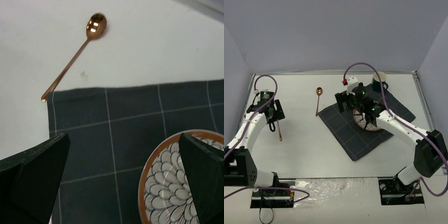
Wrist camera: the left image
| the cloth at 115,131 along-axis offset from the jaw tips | 4.2 inches. |
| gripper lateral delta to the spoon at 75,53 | 3.8 inches to the left. |
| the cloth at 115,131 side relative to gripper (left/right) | Left. |
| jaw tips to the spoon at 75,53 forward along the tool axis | 9.7 inches. |
